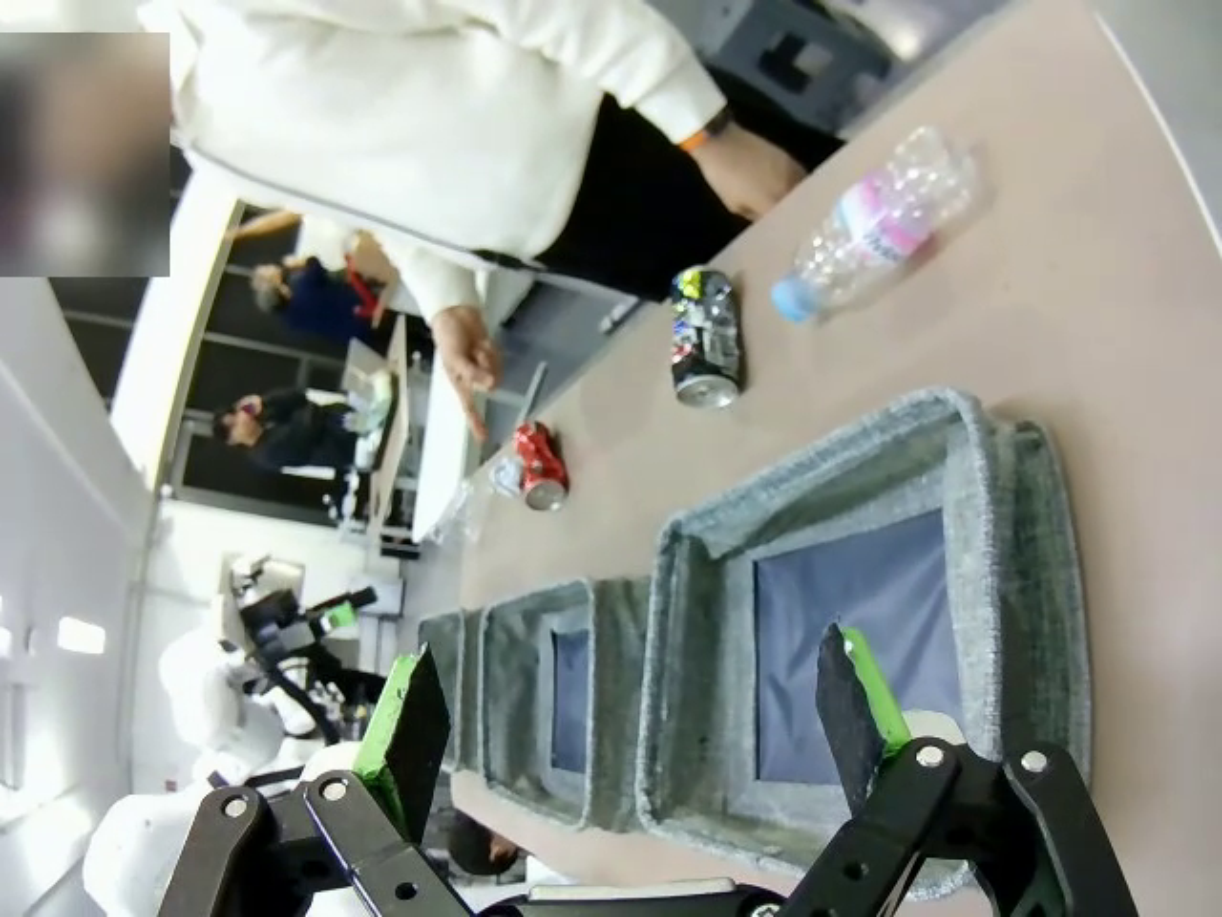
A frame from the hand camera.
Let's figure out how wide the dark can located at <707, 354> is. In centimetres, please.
5.6 centimeters
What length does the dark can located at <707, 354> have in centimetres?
11.9 centimeters
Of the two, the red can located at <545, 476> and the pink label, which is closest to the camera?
the pink label
